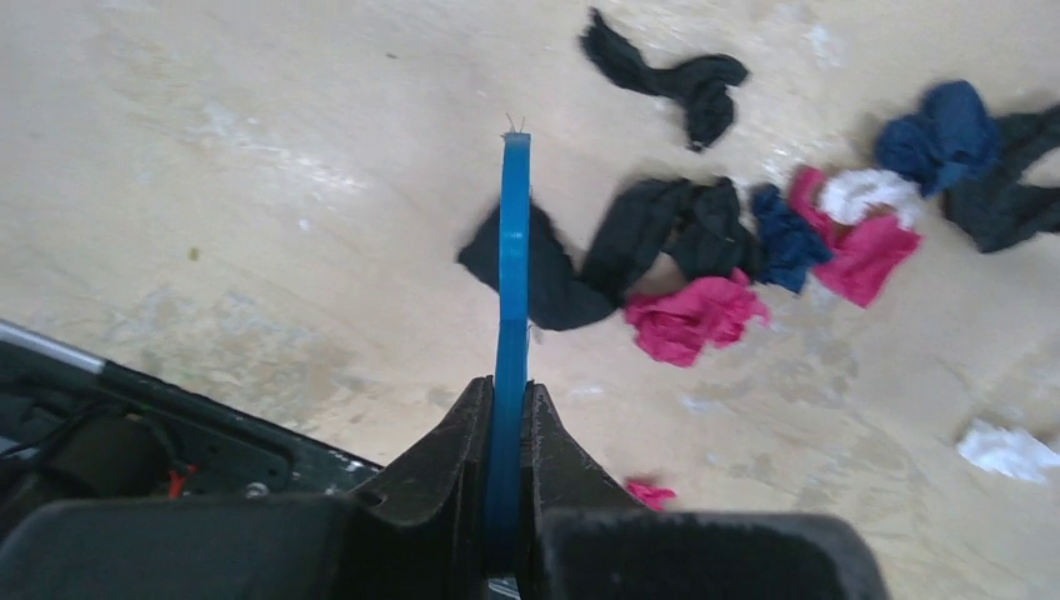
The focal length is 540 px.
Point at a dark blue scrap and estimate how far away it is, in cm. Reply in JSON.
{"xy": [936, 144], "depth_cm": 25.0}
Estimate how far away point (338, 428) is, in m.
0.359
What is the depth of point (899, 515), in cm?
38.2
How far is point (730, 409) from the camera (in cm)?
34.7
